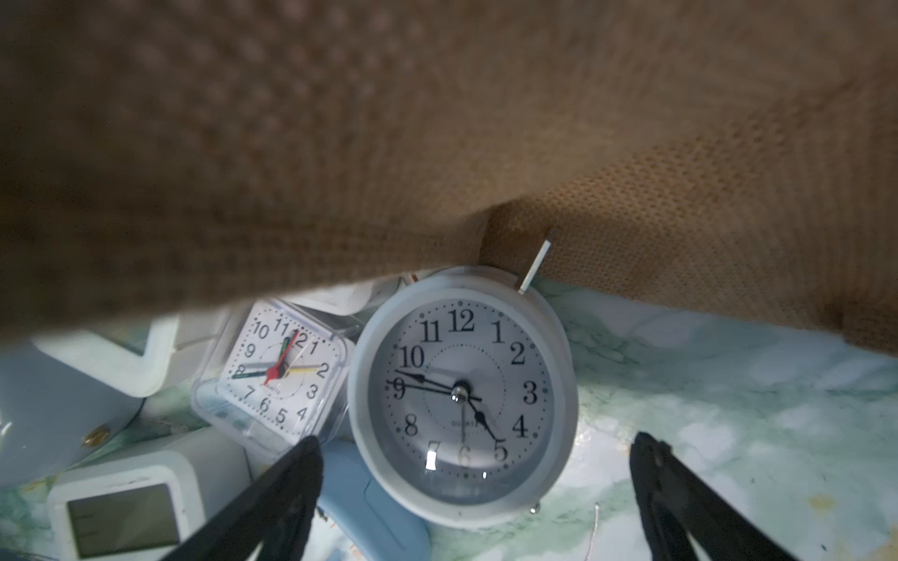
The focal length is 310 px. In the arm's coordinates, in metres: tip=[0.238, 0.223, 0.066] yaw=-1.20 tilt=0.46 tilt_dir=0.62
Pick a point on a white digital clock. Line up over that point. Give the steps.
White digital clock: at (122, 514)
Spot straight below the gripper: (471, 424)
Offset right in the image: about -0.168 m
Offset up in the image: about -0.057 m
Image right, in the arm's axes = (cos(yaw), sin(yaw)) = (cos(-1.20), sin(-1.20)) = (0.362, -0.932)
Image up, in the arm's axes = (-sin(yaw), cos(yaw)) = (0.932, 0.362)
Move = offset right * image right + offset up * image up = -0.168 * (0.362, -0.932) + (-0.057) * (0.932, 0.362) = (-0.114, 0.136) m
New position = tip + move = (0.238, 0.223) + (-0.114, 0.136) = (0.124, 0.359) m
Distance to move = sqrt((-0.114)^2 + 0.136^2) = 0.177 m
Lined up before the move (within 0.02 m)? 0.177 >= 0.02, so no
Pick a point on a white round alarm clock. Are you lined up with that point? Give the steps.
White round alarm clock: at (462, 393)
Spot straight below the gripper: (471, 424)
Offset right in the image: about -0.003 m
Offset up in the image: about 0.011 m
Image right, in the arm's axes = (cos(yaw), sin(yaw)) = (cos(-1.20), sin(-1.20)) = (0.362, -0.932)
Image up, in the arm's axes = (-sin(yaw), cos(yaw)) = (0.932, 0.362)
Move = offset right * image right + offset up * image up = -0.003 * (0.362, -0.932) + 0.011 * (0.932, 0.362) = (0.009, 0.007) m
New position = tip + move = (0.238, 0.223) + (0.009, 0.007) = (0.247, 0.230) m
Distance to move = sqrt(0.009^2 + 0.007^2) = 0.011 m
Lined up (within 0.02 m)? 0.011 < 0.02, so yes
